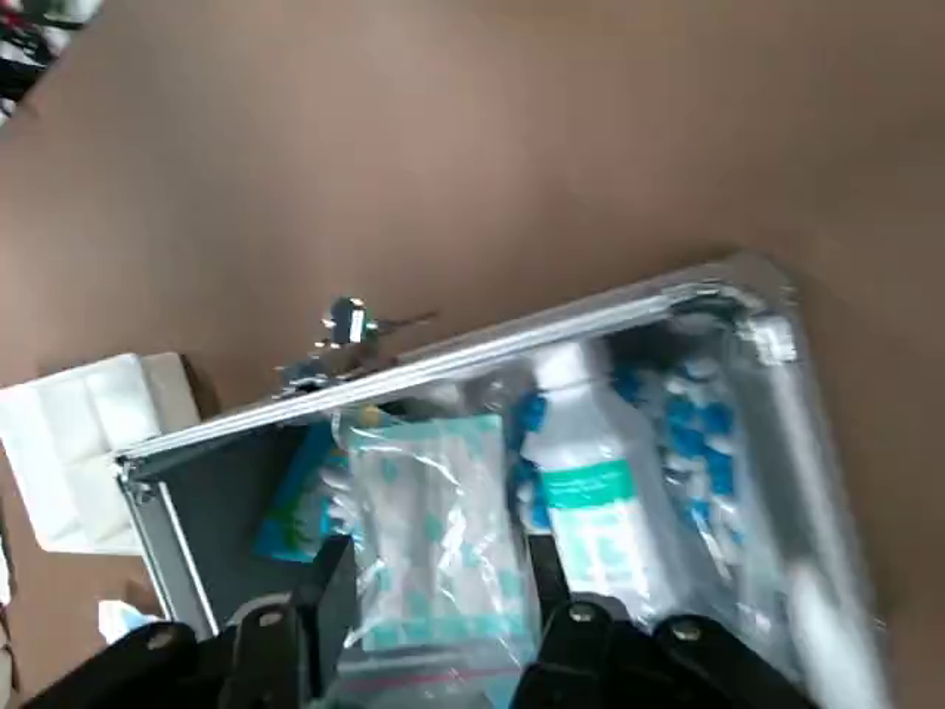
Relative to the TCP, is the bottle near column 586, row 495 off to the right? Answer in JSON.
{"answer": true}

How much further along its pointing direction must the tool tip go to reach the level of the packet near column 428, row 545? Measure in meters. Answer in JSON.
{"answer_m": 0.070}

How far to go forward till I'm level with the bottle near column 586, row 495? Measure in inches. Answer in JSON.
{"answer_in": 1.7}

